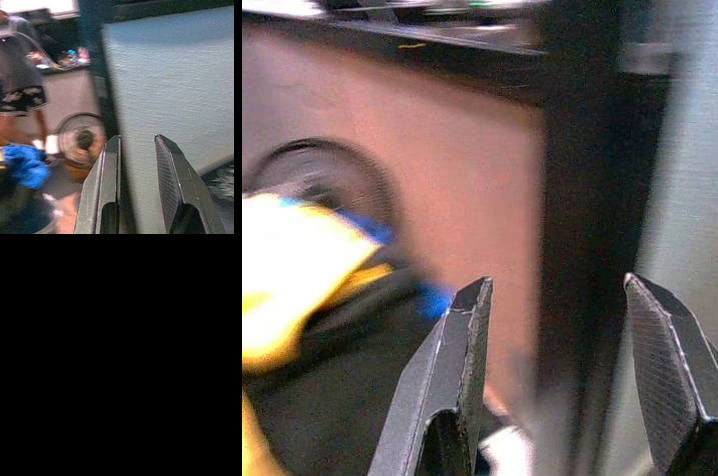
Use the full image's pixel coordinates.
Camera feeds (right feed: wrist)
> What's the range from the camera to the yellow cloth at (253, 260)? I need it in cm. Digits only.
21.3
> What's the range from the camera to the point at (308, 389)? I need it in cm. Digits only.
19.0
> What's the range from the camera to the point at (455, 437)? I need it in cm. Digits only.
6.9
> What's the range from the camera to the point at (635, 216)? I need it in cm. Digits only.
34.5
